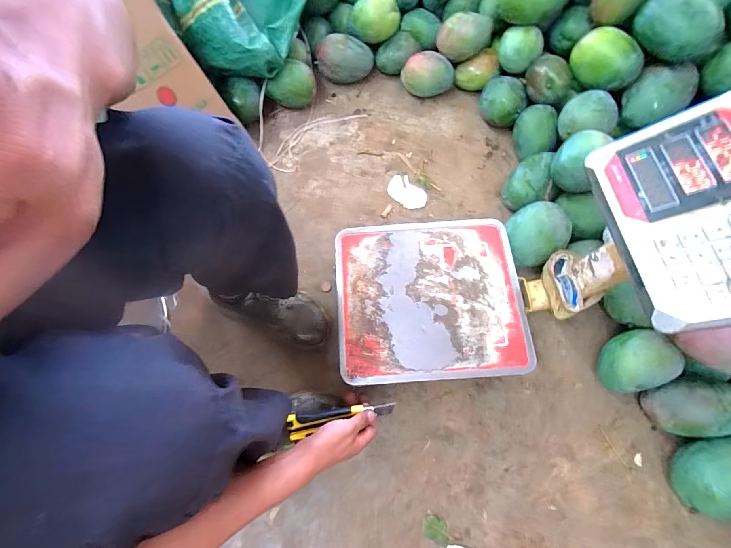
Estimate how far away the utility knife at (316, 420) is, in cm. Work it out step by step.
Edge pixels: (287, 435), (395, 403)
True size across the line of sight ~ 18.2 cm
Apparent size = sqrt((395 - 287)**2 + (435 - 403)**2) = 113 px
Focal length ~ 320 px
Distance = focal length * true size / apparent size = 320 * 18.2 / 113 = 51.5 cm
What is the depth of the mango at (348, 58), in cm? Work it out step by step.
Edge pixels: (316, 57), (374, 57)
True size across the line of sight ~ 16.0 cm
Apparent size = 374 - 316 = 58 px
Distance = focal length * true size / apparent size = 320 * 16.0 / 58 = 88.3 cm
